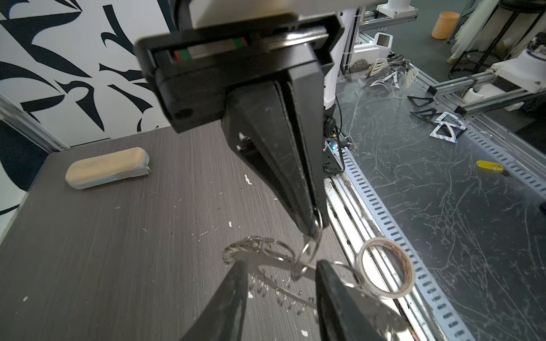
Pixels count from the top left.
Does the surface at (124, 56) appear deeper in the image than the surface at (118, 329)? yep
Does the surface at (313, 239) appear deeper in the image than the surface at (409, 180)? nope
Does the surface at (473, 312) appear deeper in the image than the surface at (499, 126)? nope
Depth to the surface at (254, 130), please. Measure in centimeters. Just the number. 8.1
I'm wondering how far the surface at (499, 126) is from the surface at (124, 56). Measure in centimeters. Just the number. 107.6
